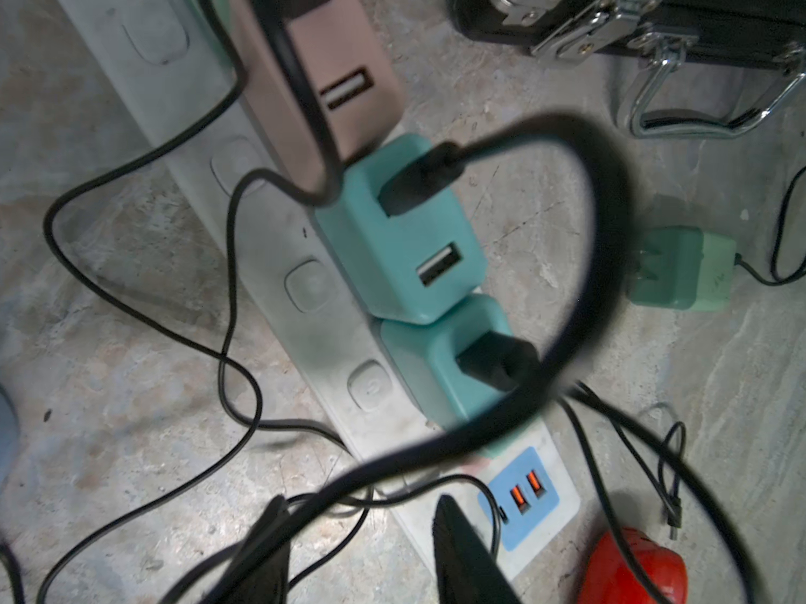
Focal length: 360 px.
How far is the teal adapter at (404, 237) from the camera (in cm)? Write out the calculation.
True span ≈ 4.0 cm
Endpoints: (357, 164), (450, 307)
Span in pixels = √((450 - 357)² + (307 - 164)²) = 171 px
Distance = focal length × true span / span in pixels = 360 × 4.0 / 171 = 8.4 cm
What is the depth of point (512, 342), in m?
0.084
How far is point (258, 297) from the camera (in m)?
0.123
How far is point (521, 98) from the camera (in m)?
0.180
